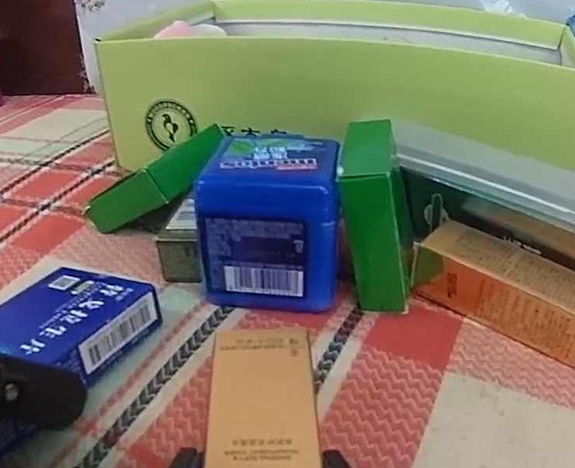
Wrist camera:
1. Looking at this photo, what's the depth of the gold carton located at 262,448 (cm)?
12.7
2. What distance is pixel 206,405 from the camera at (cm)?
18.7
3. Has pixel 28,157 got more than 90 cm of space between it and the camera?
nope
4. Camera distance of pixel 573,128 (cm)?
25.2
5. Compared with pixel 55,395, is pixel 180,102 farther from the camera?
yep
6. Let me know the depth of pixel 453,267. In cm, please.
22.8
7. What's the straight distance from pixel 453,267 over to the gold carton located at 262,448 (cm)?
13.0
